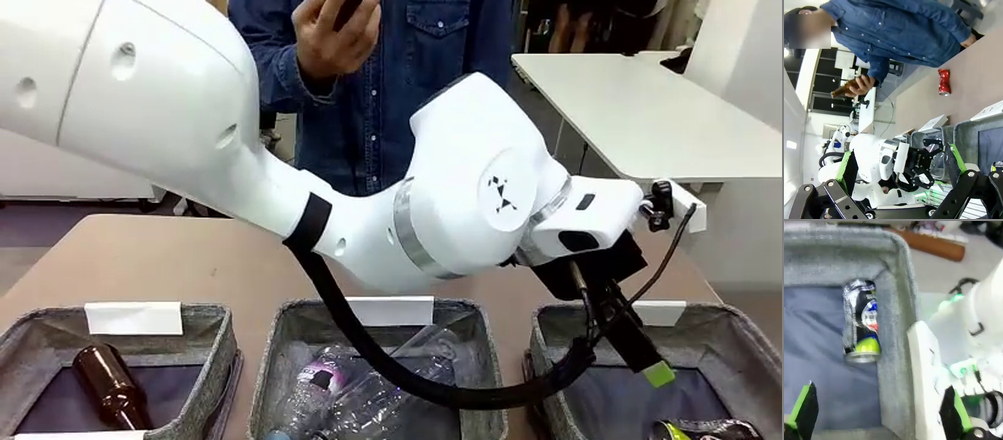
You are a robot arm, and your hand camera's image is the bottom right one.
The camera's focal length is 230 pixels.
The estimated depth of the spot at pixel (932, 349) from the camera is 26.2 cm.
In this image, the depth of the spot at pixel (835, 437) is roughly 26.2 cm.
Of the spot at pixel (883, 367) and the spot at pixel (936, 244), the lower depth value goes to the spot at pixel (883, 367).
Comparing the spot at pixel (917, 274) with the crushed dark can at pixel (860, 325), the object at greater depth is the spot at pixel (917, 274).
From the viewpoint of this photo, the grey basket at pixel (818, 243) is 28.0 cm away.
